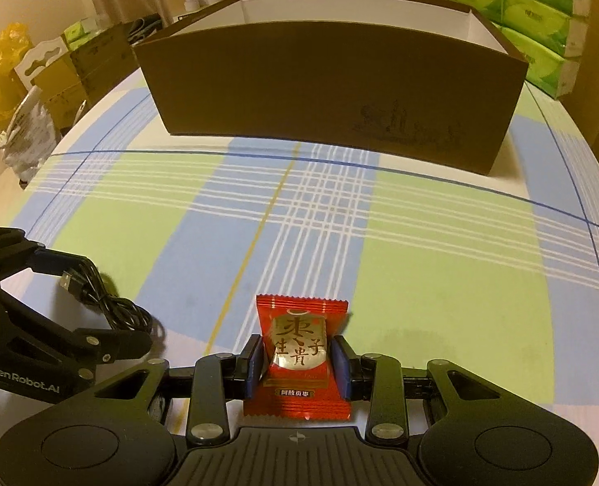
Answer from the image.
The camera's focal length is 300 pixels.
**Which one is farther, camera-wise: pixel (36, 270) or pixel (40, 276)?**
pixel (40, 276)

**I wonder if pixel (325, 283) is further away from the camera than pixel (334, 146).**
no

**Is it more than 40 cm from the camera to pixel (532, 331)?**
no

